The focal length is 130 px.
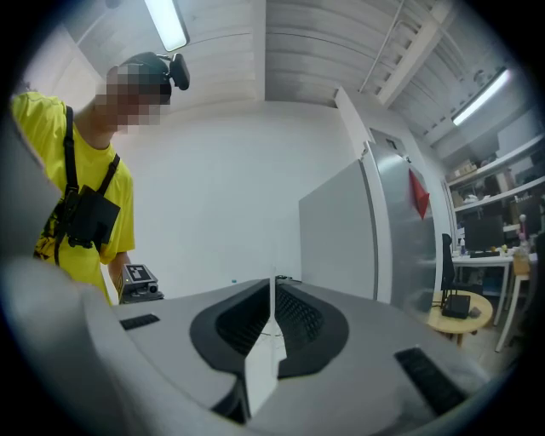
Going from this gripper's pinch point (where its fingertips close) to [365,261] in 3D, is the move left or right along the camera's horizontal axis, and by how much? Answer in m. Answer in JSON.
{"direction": "right", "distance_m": 0.277}

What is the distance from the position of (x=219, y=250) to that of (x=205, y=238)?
138 millimetres

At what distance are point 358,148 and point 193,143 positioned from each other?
5.127ft

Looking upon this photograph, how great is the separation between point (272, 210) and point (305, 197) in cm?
27.7

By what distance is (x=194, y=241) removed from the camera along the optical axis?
0.844 m

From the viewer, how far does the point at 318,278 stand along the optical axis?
0.555 m

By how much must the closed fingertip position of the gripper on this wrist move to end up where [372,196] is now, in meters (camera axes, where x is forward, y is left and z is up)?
(0.198, -0.284, 0.109)

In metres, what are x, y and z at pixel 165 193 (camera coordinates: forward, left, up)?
(0.916, 0.930, 0.197)

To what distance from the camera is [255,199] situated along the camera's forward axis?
92.2cm

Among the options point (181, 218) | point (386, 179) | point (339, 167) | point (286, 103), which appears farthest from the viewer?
point (286, 103)

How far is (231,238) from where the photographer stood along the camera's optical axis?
0.859 meters

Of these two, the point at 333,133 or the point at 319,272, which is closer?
the point at 319,272

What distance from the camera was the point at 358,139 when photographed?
97.4 centimetres

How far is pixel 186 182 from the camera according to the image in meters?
0.939

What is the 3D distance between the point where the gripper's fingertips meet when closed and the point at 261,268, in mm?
780

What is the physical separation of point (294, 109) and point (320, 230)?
1368mm

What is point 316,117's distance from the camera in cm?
113.9

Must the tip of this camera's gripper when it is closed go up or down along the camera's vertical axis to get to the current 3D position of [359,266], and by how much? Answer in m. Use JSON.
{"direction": "down", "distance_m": 0.099}

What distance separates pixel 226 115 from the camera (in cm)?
111.7

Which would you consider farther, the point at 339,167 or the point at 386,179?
the point at 339,167

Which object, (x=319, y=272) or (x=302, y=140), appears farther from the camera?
(x=302, y=140)

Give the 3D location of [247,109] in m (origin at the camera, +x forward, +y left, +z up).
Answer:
(1.140, 0.277, 1.156)

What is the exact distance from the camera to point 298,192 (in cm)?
94.4

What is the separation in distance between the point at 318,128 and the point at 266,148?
607 millimetres

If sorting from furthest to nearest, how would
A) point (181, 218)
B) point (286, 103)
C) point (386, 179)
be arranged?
point (286, 103), point (181, 218), point (386, 179)

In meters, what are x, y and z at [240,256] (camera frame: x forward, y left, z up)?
(0.835, 0.220, -0.273)

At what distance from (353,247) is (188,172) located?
1244 millimetres
